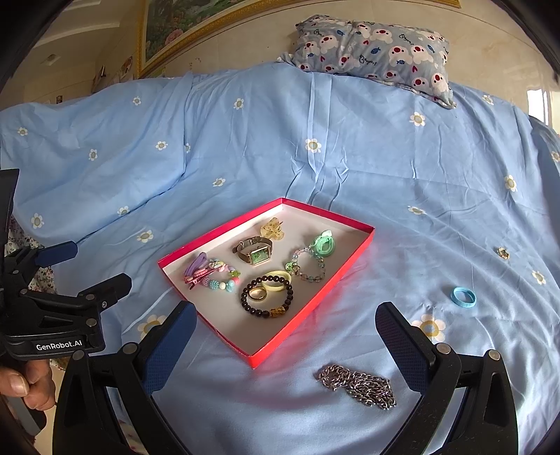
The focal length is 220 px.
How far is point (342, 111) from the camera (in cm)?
52.8
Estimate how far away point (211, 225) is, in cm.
43.8
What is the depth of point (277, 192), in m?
0.57
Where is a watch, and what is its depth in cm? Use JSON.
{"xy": [259, 254], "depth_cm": 31.2}
